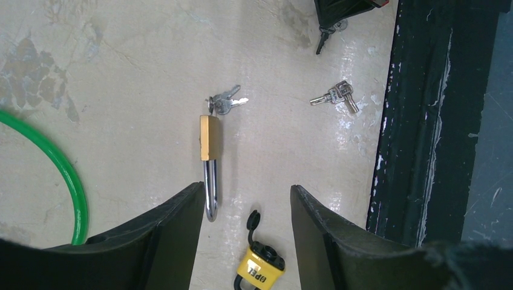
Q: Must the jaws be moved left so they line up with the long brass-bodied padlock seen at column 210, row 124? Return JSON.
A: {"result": true}
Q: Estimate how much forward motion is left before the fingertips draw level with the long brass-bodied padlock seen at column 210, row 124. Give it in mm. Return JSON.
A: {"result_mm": 112}
